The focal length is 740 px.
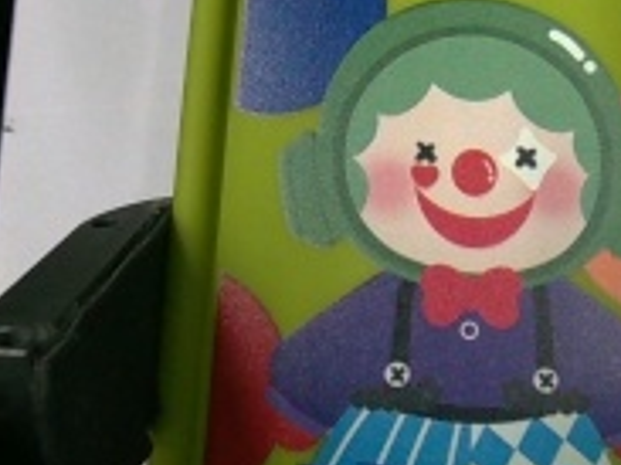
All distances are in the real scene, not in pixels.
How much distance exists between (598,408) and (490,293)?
0.017 metres

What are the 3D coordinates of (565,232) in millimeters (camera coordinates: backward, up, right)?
(-80, 0, 28)

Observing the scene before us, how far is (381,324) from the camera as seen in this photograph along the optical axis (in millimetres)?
81

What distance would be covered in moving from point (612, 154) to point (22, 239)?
141mm

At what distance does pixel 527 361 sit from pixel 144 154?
12.3cm

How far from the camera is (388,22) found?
0.086 m

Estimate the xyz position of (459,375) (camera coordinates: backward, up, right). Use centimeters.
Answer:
(-7.9, -1.5, 1.6)

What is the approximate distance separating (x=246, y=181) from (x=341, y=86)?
1.6 cm

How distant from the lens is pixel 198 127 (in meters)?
0.085

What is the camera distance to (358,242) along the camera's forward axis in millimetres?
82

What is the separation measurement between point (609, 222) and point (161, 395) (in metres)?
0.052

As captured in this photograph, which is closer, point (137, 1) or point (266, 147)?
point (266, 147)

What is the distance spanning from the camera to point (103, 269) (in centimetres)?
7.2

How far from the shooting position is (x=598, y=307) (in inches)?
3.08

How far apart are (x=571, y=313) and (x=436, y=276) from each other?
0.60 inches

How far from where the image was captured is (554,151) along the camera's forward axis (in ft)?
0.265

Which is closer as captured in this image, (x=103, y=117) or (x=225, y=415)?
(x=225, y=415)

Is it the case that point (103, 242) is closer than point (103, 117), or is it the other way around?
point (103, 242)

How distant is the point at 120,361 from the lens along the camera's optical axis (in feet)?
0.237

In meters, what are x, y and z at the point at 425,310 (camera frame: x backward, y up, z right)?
(-0.080, -0.008, 0.013)

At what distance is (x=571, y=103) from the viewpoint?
8.1 cm
